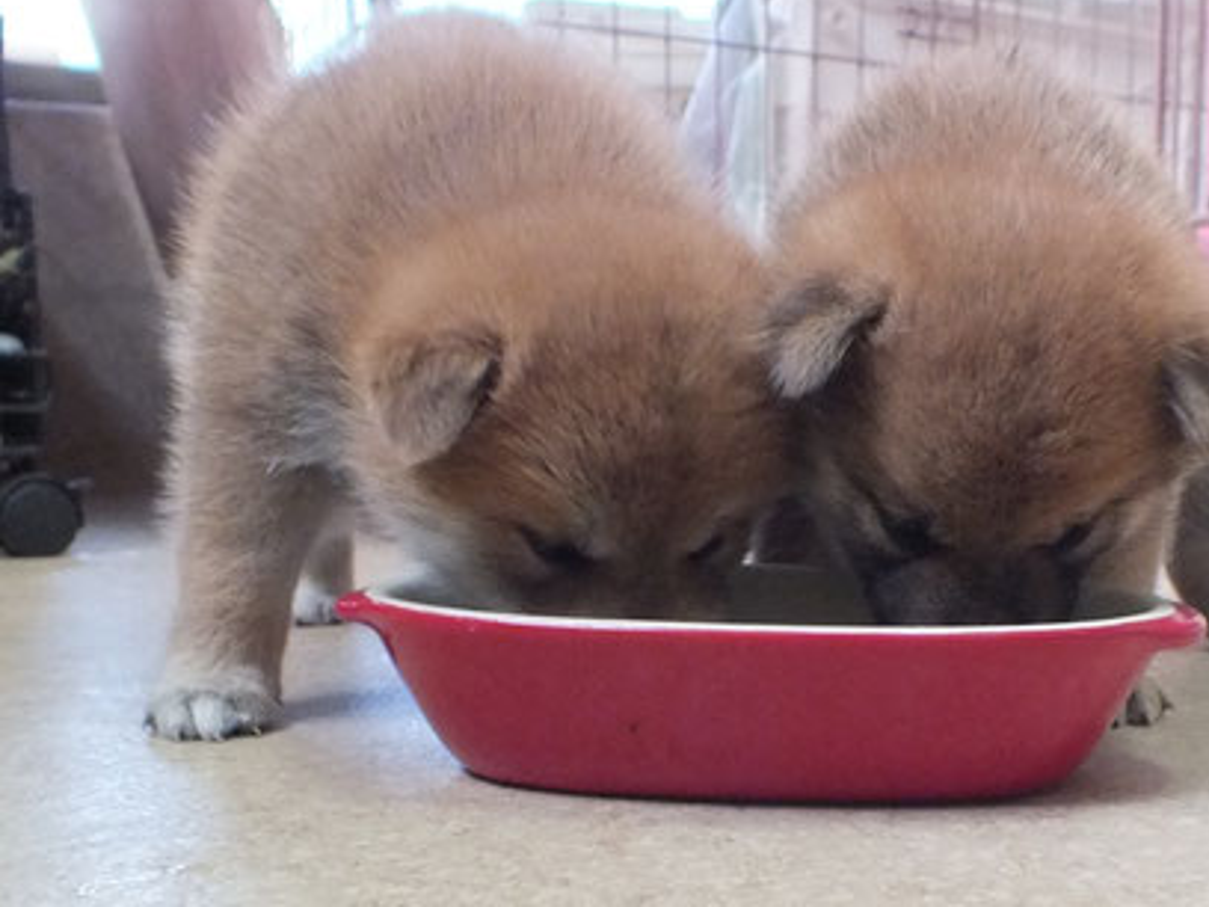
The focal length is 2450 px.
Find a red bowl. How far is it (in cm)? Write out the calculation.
Location: (765, 700)
Opposite edges: (416, 695), (1192, 641)
Apparent size = √((1192 − 416)² + (695 − 641)²) = 778 px
Actual size ≈ 20.0 cm
Depth = focal length × actual size ÷ apparent size = 2450 × 20.0 ÷ 778 = 63.0 cm
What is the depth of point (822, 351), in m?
0.674
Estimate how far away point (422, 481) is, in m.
0.698
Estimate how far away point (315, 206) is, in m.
0.741
